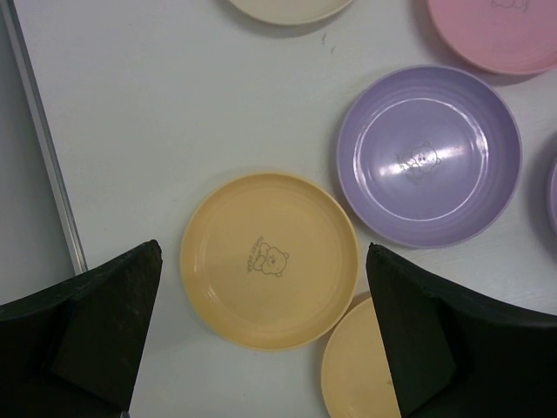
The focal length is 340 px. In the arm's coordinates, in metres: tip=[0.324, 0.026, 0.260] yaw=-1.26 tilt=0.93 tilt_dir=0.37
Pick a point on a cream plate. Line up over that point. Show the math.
Cream plate: at (270, 254)
Going straight down, the gripper lands at: (291, 238)
Error right in the picture ≈ -0.026 m
Error up in the picture ≈ -0.019 m
Picture right, in the arm's axes = (cos(yaw), sin(yaw)) = (cos(-1.26), sin(-1.26)) = (0.306, -0.952)
Picture up, in the arm's axes = (-sin(yaw), cos(yaw)) = (0.952, 0.306)
Move = error right × picture right + error up × picture up = -0.026 × (0.306, -0.952) + (-0.019) × (0.952, 0.306) = (-0.026, 0.019) m
New position = tip + move = (0.324, 0.026) + (-0.026, 0.019) = (0.298, 0.045) m
Distance to move = √((-0.026)² + 0.019²) = 0.032 m
Lined up to begin with (within 0.02 m)? 0.032 ≥ 0.02, so no
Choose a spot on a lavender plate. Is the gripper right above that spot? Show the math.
Lavender plate: at (430, 151)
Going straight down, the gripper lands at: (291, 238)
Error right in the picture ≈ 0.158 m
Error up in the picture ≈ 0.097 m
Picture right, in the arm's axes = (cos(yaw), sin(yaw)) = (cos(-1.26), sin(-1.26)) = (0.306, -0.952)
Picture up, in the arm's axes = (-sin(yaw), cos(yaw)) = (0.952, 0.306)
Move = error right × picture right + error up × picture up = 0.158 × (0.306, -0.952) + 0.097 × (0.952, 0.306) = (0.141, -0.121) m
New position = tip + move = (0.324, 0.026) + (0.141, -0.121) = (0.465, -0.095) m
Distance to move = √(0.141² + (-0.121)²) = 0.186 m
Lined up (within 0.02 m)? 0.186 ≥ 0.02, so no
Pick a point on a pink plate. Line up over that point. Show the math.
Pink plate: at (507, 37)
Going straight down, the gripper lands at: (291, 238)
Error right in the picture ≈ 0.246 m
Error up in the picture ≈ 0.226 m
Picture right, in the arm's axes = (cos(yaw), sin(yaw)) = (cos(-1.26), sin(-1.26)) = (0.306, -0.952)
Picture up, in the arm's axes = (-sin(yaw), cos(yaw)) = (0.952, 0.306)
Move = error right × picture right + error up × picture up = 0.246 × (0.306, -0.952) + 0.226 × (0.952, 0.306) = (0.290, -0.165) m
New position = tip + move = (0.324, 0.026) + (0.290, -0.165) = (0.614, -0.139) m
Distance to move = √(0.290² + (-0.165)²) = 0.334 m
Lined up to begin with (within 0.02 m)? 0.334 ≥ 0.02, so no
